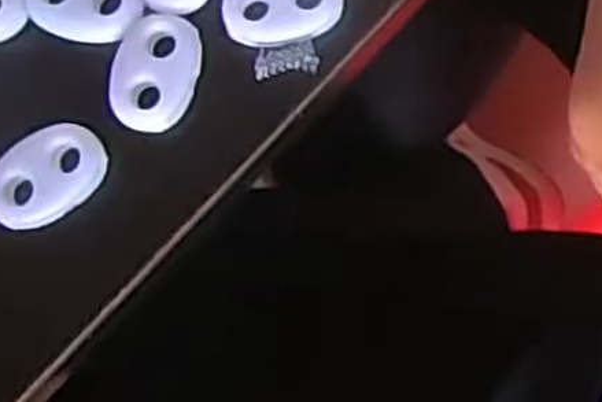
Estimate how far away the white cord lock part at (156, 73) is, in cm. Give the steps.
Opposite edges: (156, 13), (156, 133)
True size ≈ 2.2 cm
Size in pixels = 133 - 13 = 120 px
Focal length ≈ 990 px
Distance from the camera = focal length · true size / size in pixels = 990 · 2.2 / 120 = 18.1 cm
